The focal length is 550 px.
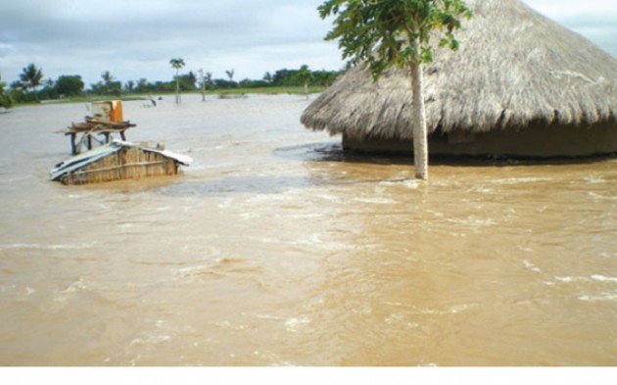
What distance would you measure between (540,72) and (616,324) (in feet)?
24.9

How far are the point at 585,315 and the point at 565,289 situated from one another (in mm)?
490

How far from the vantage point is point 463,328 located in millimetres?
3562

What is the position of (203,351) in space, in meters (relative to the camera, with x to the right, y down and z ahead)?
(-0.64, 0.97, 3.38)

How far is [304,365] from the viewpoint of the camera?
3.17 meters

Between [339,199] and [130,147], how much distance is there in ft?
14.4

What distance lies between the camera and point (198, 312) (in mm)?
3980

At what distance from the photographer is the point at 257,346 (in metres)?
3.43

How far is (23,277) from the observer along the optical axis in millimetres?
4902

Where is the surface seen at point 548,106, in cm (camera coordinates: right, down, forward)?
(412, -148, 948)

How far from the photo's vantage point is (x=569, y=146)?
10359mm

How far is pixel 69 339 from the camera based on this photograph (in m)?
3.60

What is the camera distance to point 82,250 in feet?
18.7

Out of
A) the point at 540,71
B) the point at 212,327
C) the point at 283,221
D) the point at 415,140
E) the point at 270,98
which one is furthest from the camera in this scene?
the point at 270,98

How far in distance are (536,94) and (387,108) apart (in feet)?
8.54

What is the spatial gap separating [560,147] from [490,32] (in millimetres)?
2736

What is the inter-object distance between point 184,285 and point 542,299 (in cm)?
276

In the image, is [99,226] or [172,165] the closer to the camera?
[99,226]

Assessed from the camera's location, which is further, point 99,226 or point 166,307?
point 99,226

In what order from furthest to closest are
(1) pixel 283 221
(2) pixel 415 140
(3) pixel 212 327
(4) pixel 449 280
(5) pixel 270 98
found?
(5) pixel 270 98 > (2) pixel 415 140 > (1) pixel 283 221 > (4) pixel 449 280 > (3) pixel 212 327

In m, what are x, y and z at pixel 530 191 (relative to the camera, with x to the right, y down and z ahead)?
(3.15, -0.01, 7.86)

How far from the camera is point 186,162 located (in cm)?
1049

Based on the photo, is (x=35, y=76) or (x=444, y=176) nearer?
(x=444, y=176)
